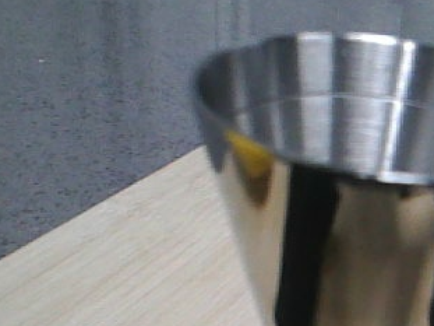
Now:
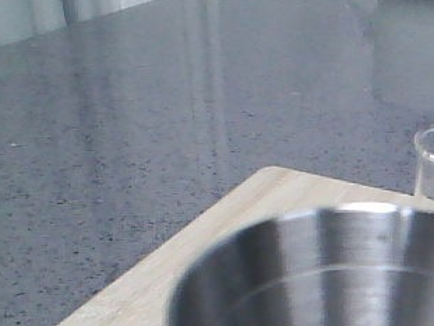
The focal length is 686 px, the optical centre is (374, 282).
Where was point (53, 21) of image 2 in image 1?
out of view
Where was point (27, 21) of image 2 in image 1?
out of view
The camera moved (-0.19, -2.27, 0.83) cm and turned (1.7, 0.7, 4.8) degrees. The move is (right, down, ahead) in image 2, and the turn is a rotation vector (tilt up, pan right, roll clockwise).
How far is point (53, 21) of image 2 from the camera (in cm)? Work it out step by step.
In image 1: out of view, so can't triangulate
Depth by eye: about 66.5 cm
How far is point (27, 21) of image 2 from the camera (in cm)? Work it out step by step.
In image 1: out of view, so can't triangulate
Depth by eye: about 63.4 cm
